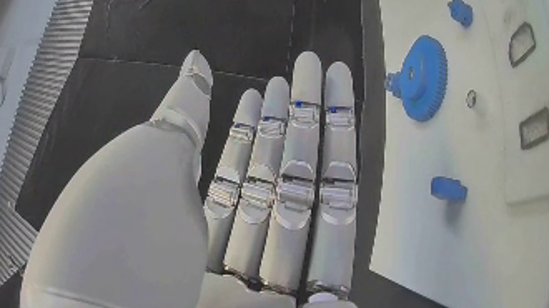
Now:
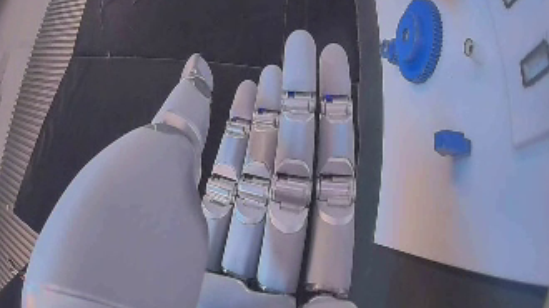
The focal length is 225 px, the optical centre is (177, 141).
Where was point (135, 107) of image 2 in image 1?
[139, 111]
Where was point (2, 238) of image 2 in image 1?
[2, 234]
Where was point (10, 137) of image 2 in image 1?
[14, 134]
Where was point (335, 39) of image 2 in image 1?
[340, 58]
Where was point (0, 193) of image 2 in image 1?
[2, 189]
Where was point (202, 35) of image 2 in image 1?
[208, 44]
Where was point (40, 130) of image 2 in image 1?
[44, 129]
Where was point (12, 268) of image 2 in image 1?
[12, 265]
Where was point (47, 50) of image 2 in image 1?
[53, 49]
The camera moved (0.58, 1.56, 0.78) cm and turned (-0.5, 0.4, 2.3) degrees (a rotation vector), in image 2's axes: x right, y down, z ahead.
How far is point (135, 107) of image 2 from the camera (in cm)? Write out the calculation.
In image 1: (139, 111)
Lens distortion: too large to triangulate
Depth ≈ 89.7 cm
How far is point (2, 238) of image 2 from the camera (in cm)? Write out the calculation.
In image 1: (2, 234)
Lens distortion: too large to triangulate
Depth ≈ 115.6 cm
